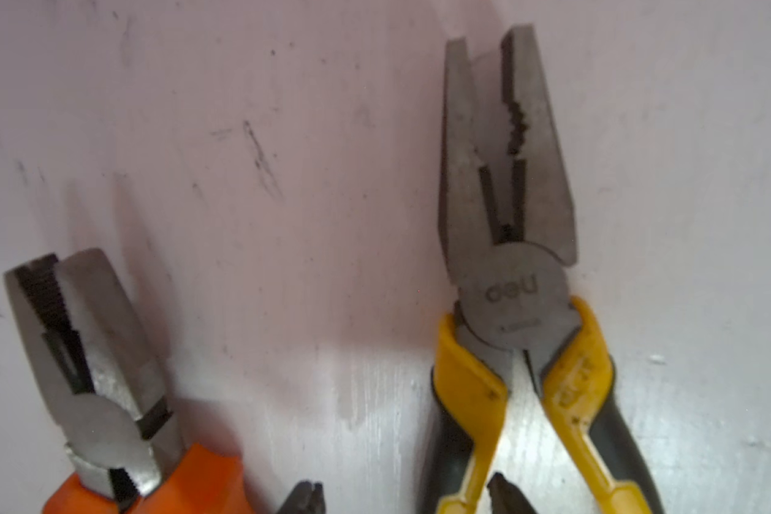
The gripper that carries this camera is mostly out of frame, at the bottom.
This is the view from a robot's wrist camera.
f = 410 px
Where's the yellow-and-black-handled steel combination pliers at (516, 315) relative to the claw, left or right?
The yellow-and-black-handled steel combination pliers at (516, 315)? right.

